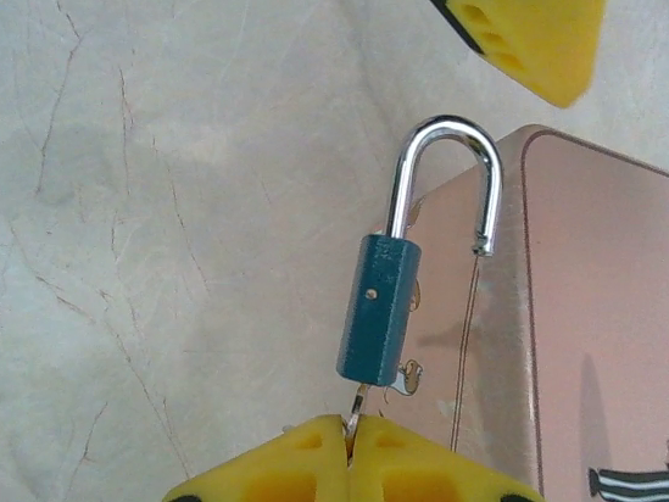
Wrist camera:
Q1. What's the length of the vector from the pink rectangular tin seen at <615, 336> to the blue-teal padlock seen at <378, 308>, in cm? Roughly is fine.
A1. approximately 9 centimetres

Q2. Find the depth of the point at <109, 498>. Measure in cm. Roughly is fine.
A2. approximately 14 centimetres

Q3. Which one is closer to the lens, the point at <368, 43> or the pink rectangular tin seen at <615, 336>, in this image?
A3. the pink rectangular tin seen at <615, 336>

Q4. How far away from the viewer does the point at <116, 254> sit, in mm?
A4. approximately 160 millimetres

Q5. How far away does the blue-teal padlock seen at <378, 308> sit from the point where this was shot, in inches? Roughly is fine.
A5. approximately 3 inches

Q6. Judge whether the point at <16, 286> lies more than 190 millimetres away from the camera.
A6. no

